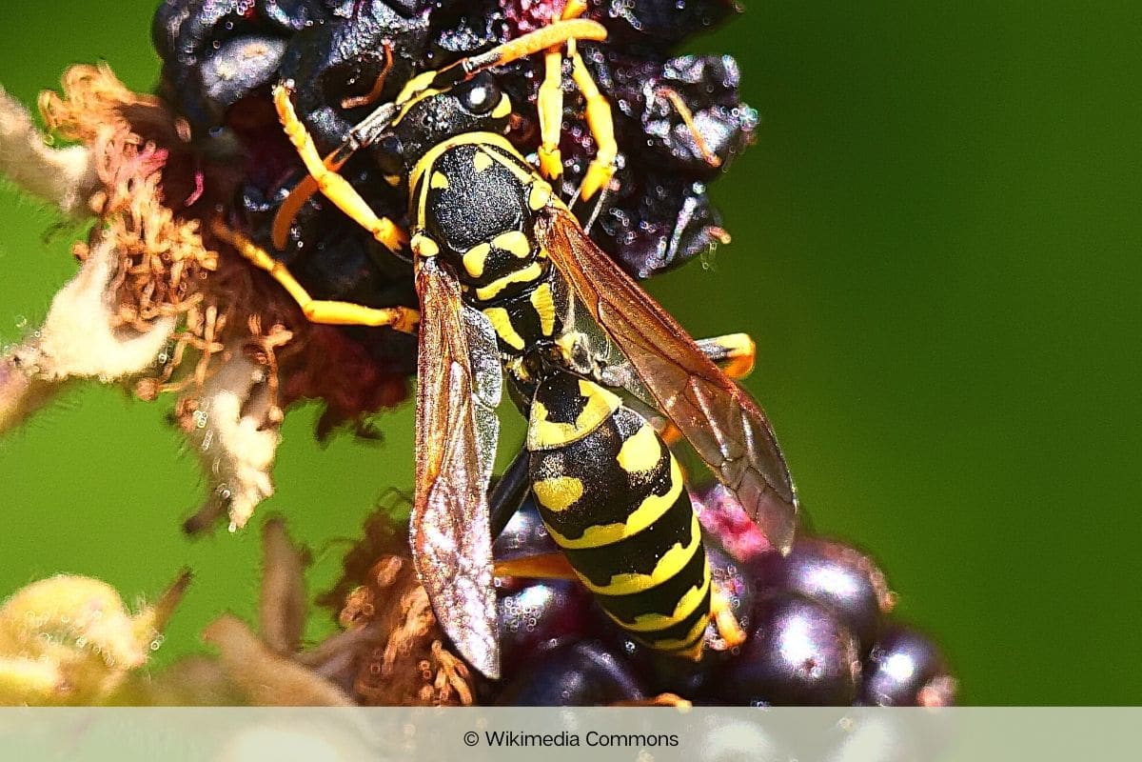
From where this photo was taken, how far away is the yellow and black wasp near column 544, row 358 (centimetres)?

Approx. 5.3 cm.

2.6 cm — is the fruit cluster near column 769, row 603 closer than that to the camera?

No.

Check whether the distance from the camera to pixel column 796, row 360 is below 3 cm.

No.

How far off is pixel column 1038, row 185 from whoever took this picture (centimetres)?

Approx. 5.4 cm.

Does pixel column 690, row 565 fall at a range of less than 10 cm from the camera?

Yes.

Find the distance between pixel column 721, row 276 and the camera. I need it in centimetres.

Approx. 5.8 cm.

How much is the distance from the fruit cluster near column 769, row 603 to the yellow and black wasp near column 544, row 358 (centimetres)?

Approx. 0.9 cm.

